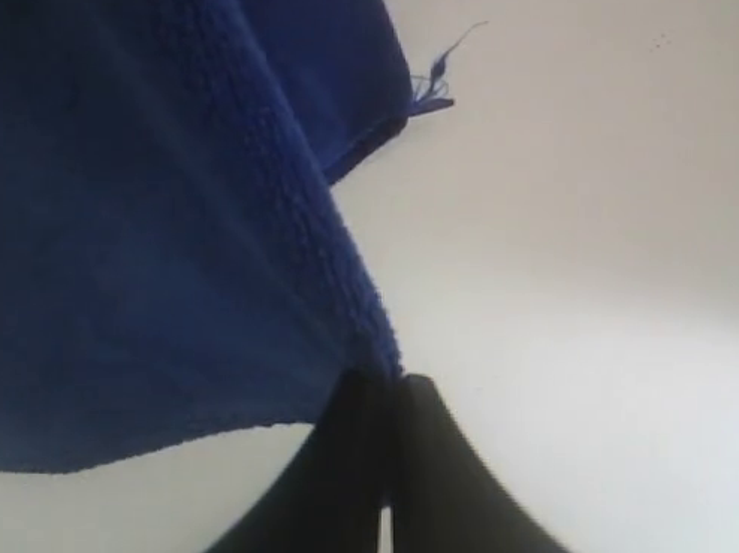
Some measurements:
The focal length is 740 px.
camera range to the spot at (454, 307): 0.316 metres
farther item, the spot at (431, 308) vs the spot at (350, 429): the spot at (431, 308)
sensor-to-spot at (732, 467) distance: 0.457 metres
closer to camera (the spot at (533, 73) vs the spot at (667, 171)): the spot at (533, 73)
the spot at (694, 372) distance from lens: 0.427 metres
